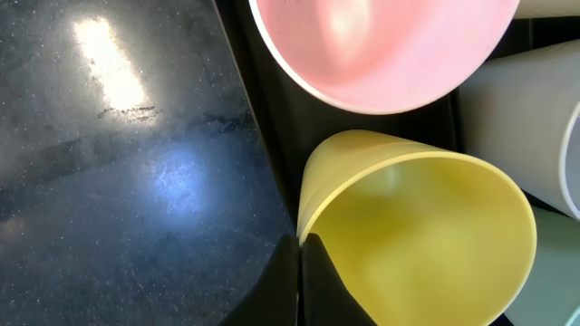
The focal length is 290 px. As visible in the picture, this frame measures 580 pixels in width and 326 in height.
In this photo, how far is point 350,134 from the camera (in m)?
0.161

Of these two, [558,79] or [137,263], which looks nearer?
[558,79]

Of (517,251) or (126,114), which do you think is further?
(126,114)

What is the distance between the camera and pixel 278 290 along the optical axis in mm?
66

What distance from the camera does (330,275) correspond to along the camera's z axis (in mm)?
74

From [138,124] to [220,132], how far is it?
4.5 centimetres

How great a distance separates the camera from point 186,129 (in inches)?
6.53

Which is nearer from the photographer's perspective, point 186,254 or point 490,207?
point 490,207

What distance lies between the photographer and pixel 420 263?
12.7cm

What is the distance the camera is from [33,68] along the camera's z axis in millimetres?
147

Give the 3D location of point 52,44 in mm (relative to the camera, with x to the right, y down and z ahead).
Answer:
(-116, -60, 145)

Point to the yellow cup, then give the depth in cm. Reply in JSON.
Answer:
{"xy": [426, 244], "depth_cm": 13.0}

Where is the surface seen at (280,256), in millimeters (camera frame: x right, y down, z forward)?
(-1, 25, 80)

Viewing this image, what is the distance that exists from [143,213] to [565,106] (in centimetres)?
19.9

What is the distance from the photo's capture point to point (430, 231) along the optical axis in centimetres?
13.1

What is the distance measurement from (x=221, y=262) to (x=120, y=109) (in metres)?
0.110

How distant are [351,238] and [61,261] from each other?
0.171 m

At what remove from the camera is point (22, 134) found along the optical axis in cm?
15.4
